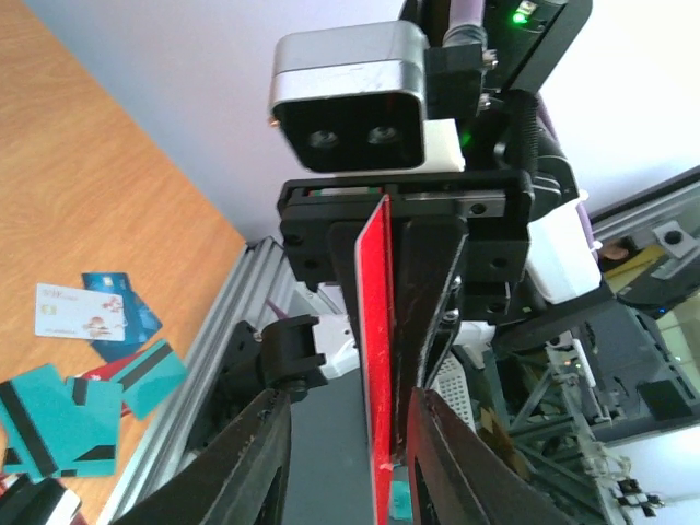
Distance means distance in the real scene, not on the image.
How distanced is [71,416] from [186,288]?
0.702 feet

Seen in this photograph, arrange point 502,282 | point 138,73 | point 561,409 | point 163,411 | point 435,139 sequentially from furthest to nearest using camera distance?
point 561,409
point 138,73
point 163,411
point 502,282
point 435,139

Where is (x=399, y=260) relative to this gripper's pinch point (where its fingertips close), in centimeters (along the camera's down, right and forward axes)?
(-3.3, 1.8, 5.4)

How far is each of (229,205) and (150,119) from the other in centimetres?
17.8

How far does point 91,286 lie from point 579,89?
650mm

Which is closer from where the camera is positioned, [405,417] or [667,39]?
[405,417]

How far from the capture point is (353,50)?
0.112 m

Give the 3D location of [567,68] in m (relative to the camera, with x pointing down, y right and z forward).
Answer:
(-0.249, 0.288, 0.553)

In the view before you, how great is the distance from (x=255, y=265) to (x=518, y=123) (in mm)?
559

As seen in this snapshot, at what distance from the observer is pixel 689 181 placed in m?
0.627

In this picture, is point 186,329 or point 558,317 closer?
point 558,317

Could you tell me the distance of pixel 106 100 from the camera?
59.2 centimetres

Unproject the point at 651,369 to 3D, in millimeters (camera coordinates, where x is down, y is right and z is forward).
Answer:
(852, 2364, 3288)

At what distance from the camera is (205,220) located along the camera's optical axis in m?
0.658

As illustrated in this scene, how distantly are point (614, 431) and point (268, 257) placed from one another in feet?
10.801

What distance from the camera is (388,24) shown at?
0.112 meters

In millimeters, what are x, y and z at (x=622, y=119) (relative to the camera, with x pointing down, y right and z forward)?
(-196, 389, 596)

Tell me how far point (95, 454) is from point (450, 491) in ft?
1.393

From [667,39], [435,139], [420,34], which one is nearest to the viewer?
[420,34]

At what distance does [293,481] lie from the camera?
1.870 feet

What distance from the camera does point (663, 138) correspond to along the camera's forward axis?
60.8 centimetres

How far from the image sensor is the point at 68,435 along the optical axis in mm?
370

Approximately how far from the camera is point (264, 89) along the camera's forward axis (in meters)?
0.627

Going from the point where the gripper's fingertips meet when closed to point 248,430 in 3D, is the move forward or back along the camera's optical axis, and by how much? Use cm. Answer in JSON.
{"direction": "back", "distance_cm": 2.4}

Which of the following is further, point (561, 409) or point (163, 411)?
point (561, 409)

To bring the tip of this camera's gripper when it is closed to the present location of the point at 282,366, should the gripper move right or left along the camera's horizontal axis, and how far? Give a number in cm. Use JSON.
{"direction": "left", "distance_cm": 7.0}

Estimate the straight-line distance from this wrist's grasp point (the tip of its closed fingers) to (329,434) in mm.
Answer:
629
